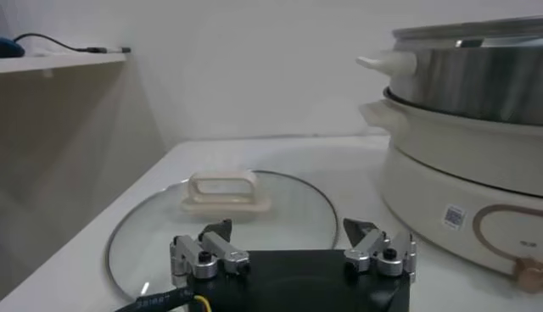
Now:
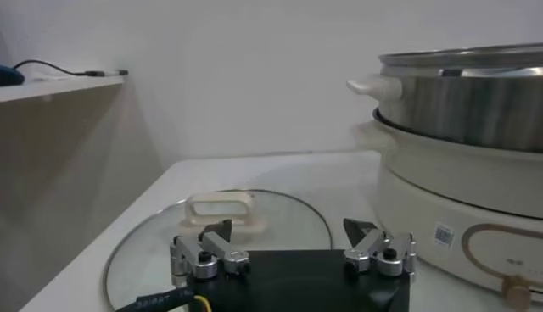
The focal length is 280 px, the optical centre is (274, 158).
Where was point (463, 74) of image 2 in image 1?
[484, 44]
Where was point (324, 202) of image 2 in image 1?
[329, 184]
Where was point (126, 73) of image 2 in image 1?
[129, 50]
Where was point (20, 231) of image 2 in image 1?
[26, 209]
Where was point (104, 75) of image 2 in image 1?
[107, 51]
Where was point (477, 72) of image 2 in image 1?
[499, 42]
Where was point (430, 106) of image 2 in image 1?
[446, 80]
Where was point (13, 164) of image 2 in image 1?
[17, 142]
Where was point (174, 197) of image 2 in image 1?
[177, 178]
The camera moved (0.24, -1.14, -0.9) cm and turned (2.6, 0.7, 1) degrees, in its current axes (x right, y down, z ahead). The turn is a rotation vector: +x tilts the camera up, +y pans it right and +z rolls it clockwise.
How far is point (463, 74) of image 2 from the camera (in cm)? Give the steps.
Match in image 1: (484, 44)
Lens distortion: small
Corrected for the turn = (484, 44) rotated by (-2.6, -0.7, -1) degrees = (473, 56)
Parallax in y = 56 − 74 = -18 px
Pixels from centre = 56 − 158 = -102 px
Depth = (focal length × move down − pixels from centre × move ahead) ÷ parallax = (280 × (-1.14) − (-102) × (-0.9)) ÷ (-18) = (-319.2 − 91.8) ÷ (-18) = -411 ÷ (-18) = 22.8 cm
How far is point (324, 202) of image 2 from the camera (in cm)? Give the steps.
Match in image 1: (329, 184)
Lens distortion: small
Corrected for the turn = (329, 184) rotated by (-2.6, -0.7, -1) degrees = (326, 196)
Parallax in y = 196 − 202 = -6 px, too small to triangulate
Depth by eye ≈ 45.1 cm
